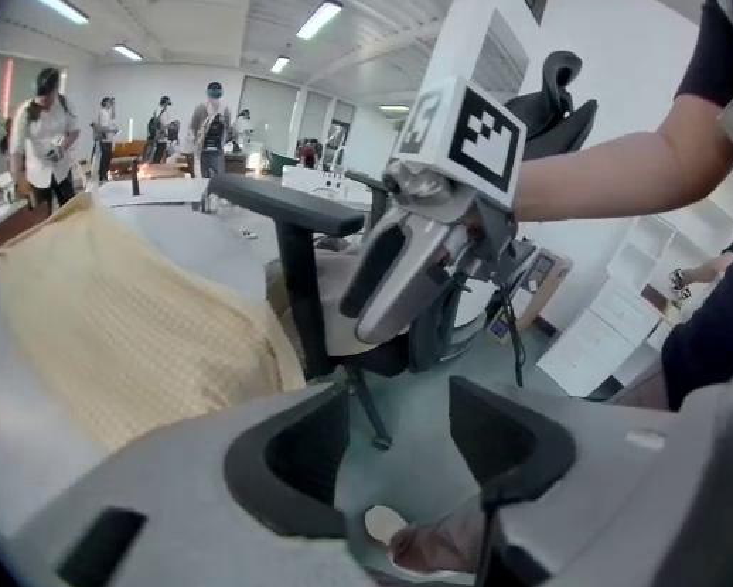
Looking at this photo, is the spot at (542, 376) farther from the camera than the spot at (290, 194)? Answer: Yes.
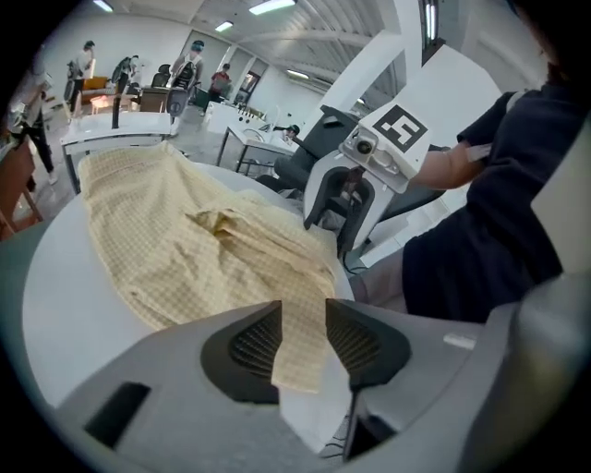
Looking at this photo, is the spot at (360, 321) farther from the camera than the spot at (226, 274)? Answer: No.
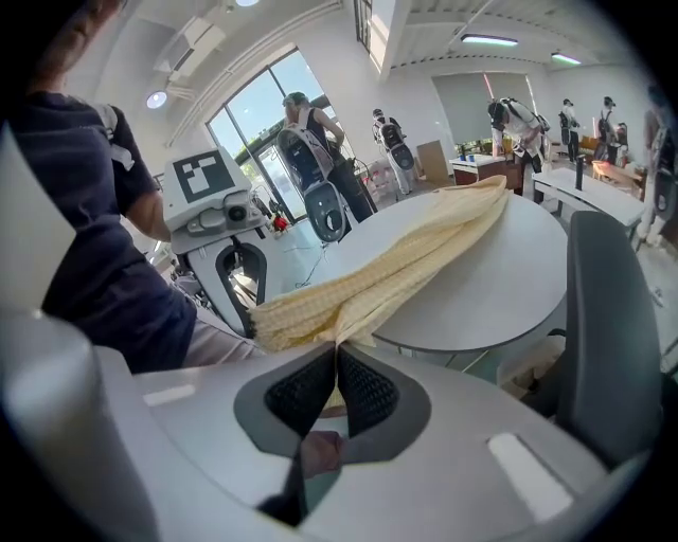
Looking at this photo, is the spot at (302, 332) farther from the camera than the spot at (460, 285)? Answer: No.
